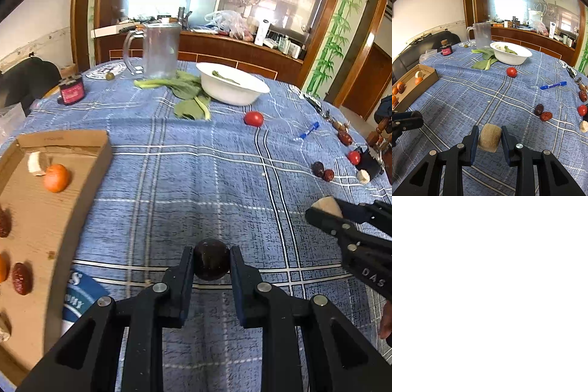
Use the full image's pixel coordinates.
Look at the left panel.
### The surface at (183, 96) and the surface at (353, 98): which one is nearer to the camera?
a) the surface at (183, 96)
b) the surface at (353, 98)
a

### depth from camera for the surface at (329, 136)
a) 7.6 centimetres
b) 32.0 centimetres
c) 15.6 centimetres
b

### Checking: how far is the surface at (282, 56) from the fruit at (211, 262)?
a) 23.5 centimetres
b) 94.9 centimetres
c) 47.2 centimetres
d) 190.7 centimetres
b

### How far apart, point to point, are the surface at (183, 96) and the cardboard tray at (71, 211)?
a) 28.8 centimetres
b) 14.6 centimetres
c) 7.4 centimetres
a

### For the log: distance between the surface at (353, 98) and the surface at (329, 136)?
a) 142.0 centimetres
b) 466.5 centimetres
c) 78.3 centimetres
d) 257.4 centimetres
b

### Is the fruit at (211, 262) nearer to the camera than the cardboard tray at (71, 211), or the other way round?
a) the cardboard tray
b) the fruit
b

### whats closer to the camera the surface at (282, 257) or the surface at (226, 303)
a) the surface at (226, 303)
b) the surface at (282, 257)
a

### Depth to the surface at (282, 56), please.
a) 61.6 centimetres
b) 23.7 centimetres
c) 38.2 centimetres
a

